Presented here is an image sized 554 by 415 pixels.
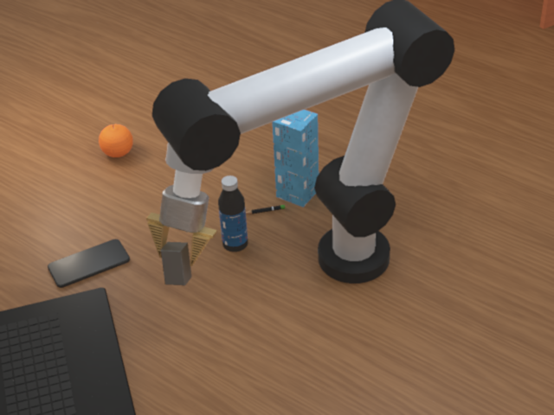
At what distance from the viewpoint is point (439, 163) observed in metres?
2.178

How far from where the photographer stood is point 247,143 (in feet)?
7.412

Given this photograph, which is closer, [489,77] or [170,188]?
[170,188]

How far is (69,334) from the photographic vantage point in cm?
183.6

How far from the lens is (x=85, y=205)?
212.3cm

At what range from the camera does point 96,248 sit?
2010mm

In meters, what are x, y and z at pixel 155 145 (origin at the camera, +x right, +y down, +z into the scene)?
(-0.274, -0.140, 2.268)

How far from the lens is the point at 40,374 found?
69.51 inches

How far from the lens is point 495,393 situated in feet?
5.610

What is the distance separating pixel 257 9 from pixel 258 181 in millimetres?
725

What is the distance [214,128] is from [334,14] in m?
1.180

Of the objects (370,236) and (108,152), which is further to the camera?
(108,152)

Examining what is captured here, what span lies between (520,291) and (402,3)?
0.592 meters

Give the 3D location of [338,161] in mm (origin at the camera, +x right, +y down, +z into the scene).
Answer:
(113, -85, 1855)

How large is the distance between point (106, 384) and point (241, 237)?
408 millimetres

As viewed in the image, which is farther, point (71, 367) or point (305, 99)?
point (71, 367)

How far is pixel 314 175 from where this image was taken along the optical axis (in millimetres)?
2083

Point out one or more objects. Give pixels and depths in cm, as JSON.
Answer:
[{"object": "block", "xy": [176, 263], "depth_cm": 172.2}, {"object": "box", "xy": [296, 156], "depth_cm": 200.8}]
